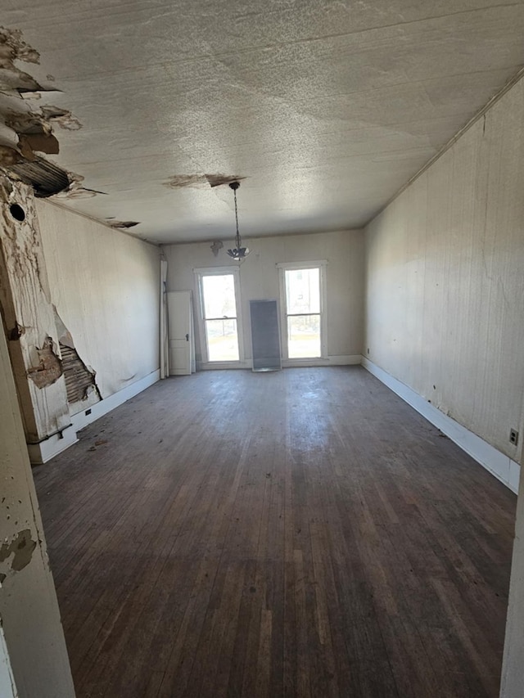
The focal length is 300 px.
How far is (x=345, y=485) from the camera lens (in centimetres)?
236

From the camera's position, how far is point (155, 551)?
1830 mm

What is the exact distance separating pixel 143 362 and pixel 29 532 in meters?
5.14

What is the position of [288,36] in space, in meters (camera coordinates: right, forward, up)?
(0.13, 1.49, 1.53)

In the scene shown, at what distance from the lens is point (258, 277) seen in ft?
20.4

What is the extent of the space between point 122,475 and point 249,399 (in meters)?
2.14

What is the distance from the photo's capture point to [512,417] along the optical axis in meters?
2.12

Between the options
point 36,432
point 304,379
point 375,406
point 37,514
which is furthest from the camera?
point 304,379

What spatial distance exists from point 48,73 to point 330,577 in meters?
3.08

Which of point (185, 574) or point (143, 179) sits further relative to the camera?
point (143, 179)

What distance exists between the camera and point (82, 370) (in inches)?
152

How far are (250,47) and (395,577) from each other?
9.21ft

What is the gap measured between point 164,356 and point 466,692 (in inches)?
231

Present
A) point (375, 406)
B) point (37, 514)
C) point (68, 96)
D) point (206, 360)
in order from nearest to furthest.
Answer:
point (37, 514) → point (68, 96) → point (375, 406) → point (206, 360)

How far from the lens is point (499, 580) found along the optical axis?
1.53 m

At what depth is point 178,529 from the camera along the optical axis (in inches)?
78.7

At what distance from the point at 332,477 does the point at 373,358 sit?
3.47m

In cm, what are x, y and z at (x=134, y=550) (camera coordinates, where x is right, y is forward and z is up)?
(-77, 184, -122)

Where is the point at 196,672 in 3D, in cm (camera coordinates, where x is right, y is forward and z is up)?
(-26, 122, -130)

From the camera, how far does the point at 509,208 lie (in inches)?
81.9

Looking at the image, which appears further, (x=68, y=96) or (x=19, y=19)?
(x=68, y=96)

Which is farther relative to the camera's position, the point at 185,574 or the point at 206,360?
the point at 206,360

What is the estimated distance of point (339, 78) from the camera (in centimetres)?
180
